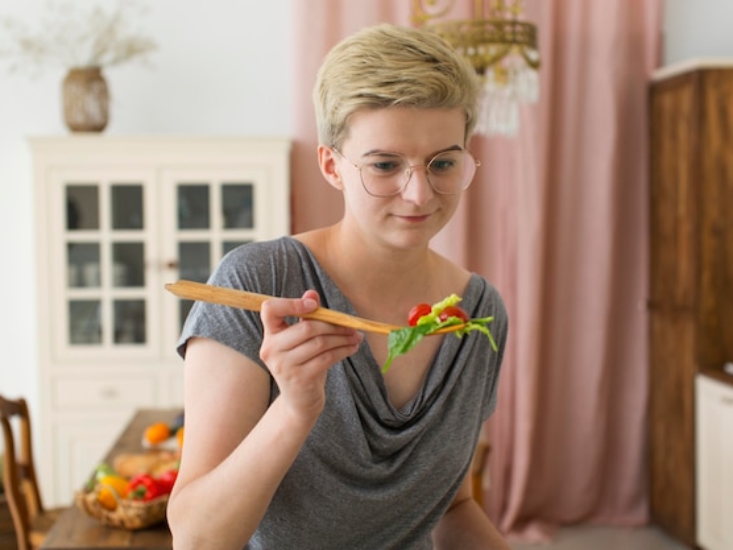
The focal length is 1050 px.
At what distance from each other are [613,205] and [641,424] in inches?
38.0

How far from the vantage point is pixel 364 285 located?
1.46m

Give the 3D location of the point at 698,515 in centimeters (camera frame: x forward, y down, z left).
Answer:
(405, 93, -128)

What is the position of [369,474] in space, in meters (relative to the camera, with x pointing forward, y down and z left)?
(1.37, 0.26, 0.00)

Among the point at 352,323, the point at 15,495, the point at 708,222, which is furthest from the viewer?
the point at 708,222

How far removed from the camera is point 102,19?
14.0 feet

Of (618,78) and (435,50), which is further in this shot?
(618,78)

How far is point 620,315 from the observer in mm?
4593

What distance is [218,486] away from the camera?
1.20 metres

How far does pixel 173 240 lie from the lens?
4.08m

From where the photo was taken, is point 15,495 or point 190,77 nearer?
point 15,495

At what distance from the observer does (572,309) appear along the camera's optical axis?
14.9 ft

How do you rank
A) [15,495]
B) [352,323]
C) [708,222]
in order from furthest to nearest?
[708,222] > [15,495] > [352,323]

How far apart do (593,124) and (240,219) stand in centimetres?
155

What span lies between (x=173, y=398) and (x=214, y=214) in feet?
2.41

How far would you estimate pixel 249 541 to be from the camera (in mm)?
1405

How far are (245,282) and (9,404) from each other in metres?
2.27

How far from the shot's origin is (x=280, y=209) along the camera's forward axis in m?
4.08

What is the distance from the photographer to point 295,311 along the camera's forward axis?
1116 mm

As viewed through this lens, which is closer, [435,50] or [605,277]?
[435,50]

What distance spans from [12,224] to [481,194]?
196 centimetres

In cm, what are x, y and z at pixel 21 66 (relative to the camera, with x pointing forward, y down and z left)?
(431, -85, 141)

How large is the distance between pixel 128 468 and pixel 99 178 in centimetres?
168
